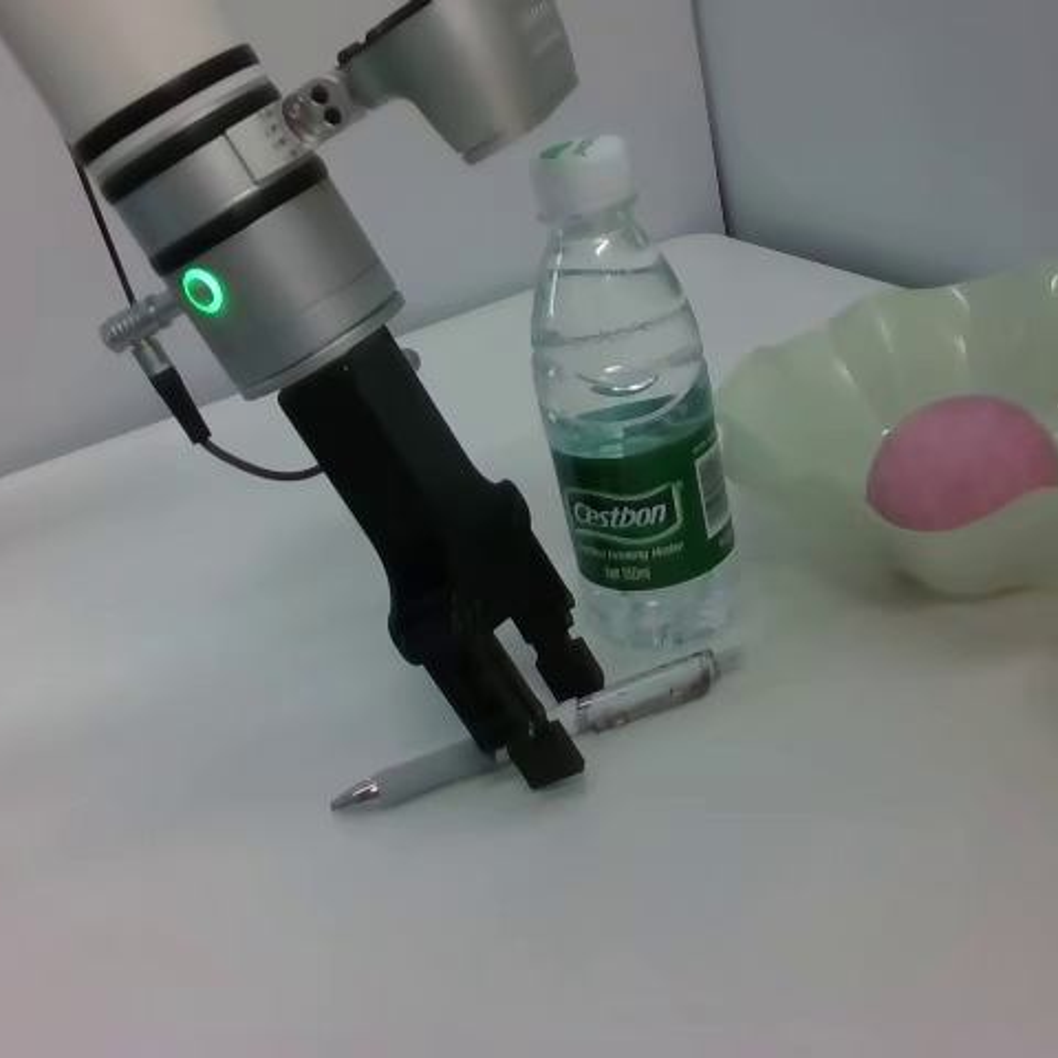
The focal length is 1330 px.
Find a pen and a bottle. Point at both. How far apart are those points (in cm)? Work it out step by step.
Pen: pixel (684, 682), depth ≈ 46.3 cm
Bottle: pixel (620, 353), depth ≈ 44.1 cm
Offset across the image ≈ 11.4 cm
Depth offset = 46.3 - 44.1 = 2.2 cm
Straight-line distance = √(offset across the image² + depth offset²) = √(11.4² + 2.2²) = 11.6 cm
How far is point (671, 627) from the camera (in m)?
0.49
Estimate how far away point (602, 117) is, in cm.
90.3
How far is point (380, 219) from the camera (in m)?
0.87
